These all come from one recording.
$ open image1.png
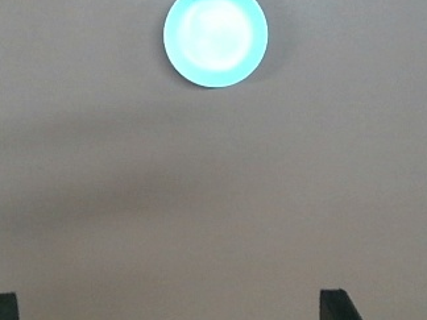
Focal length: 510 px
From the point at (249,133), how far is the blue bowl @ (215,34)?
about 5.2 inches
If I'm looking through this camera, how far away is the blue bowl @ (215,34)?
about 24.0 inches
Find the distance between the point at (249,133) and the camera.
about 25.7 inches
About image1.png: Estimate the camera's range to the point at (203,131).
about 25.6 inches
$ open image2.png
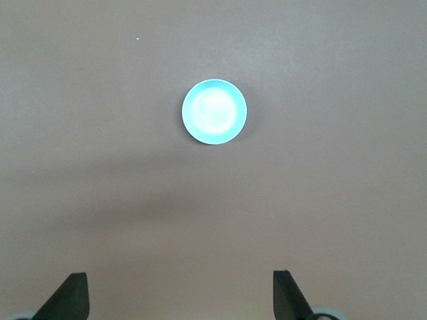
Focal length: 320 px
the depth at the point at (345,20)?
about 23.6 inches
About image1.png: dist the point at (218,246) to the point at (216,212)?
about 1.9 inches
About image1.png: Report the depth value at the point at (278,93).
about 25.2 inches
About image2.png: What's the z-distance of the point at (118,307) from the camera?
about 27.4 inches
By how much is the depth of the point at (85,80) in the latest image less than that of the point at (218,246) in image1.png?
3.6 inches
